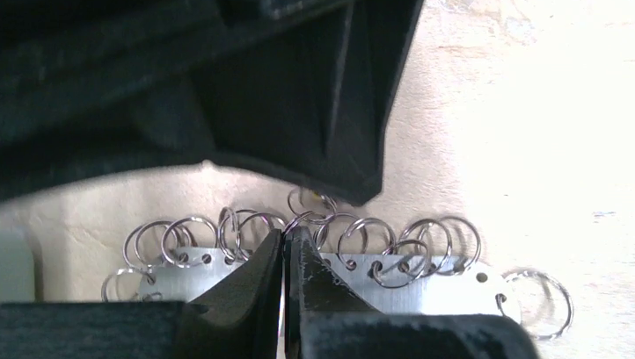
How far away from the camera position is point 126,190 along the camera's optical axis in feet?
0.58

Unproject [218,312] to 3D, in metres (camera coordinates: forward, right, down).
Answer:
(0.071, -0.019, 0.025)

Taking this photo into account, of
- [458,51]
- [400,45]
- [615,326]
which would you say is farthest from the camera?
[458,51]

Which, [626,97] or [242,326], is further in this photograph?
[626,97]

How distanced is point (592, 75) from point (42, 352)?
190 mm

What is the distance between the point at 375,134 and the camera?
11.4 centimetres

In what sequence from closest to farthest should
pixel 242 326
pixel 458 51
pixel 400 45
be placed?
pixel 242 326 → pixel 400 45 → pixel 458 51

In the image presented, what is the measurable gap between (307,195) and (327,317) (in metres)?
0.13

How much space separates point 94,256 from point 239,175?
79 mm

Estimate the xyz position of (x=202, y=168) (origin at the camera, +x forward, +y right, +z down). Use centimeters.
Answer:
(17.3, -5.3, -0.5)

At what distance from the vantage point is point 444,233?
0.15 metres

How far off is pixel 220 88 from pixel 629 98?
0.531ft

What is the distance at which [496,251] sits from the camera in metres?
0.15

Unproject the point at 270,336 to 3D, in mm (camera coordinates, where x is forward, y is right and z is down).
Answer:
(86, -11, 36)

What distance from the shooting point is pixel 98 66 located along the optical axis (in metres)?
0.05

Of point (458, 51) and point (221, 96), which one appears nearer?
point (221, 96)

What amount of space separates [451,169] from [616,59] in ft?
0.26

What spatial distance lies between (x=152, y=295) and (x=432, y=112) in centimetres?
14.5

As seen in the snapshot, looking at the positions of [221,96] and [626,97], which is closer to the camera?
[221,96]

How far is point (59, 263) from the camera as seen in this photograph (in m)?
0.18

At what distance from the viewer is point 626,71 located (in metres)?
0.15

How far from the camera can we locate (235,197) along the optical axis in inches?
6.60

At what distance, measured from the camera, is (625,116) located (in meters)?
0.15
